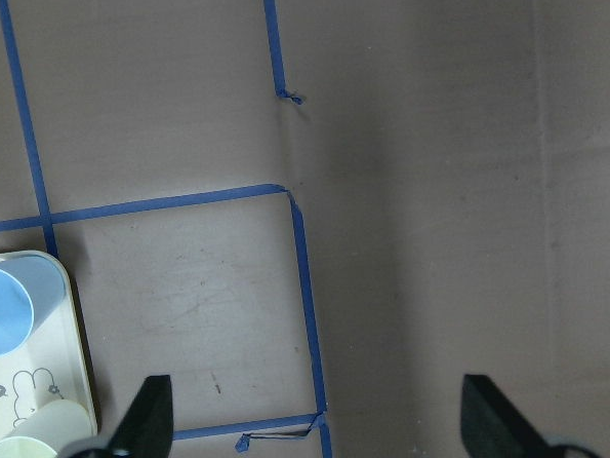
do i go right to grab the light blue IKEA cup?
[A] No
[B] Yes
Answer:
[A]
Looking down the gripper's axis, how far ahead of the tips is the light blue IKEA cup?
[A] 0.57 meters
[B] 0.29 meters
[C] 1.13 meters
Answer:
[B]
